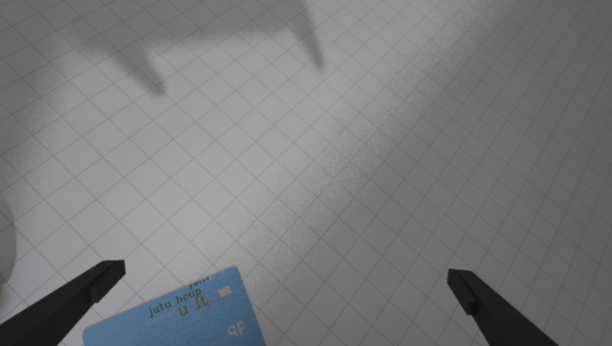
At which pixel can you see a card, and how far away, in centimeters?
[183, 329], 19.8 centimeters

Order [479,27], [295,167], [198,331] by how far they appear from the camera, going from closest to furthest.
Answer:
[198,331] → [295,167] → [479,27]

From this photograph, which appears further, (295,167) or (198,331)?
(295,167)

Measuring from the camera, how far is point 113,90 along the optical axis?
0.24 metres

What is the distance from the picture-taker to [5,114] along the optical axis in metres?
0.22

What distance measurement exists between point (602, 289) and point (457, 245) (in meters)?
0.12

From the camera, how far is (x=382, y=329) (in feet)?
0.74

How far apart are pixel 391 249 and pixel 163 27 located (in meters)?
0.23

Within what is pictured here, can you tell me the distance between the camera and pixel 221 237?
0.726 ft

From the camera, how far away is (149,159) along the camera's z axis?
228 millimetres

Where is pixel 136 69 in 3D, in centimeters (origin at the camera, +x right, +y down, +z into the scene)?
(-12.1, -7.3, 24.7)

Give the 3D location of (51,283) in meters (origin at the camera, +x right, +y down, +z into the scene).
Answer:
(-0.138, 0.060, 0.192)

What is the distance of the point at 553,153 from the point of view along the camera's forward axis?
1.021ft

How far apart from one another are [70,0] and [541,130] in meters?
0.40

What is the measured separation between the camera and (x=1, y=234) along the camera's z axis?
19.4cm

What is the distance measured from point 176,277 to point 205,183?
0.06 m

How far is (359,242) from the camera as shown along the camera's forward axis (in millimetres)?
241
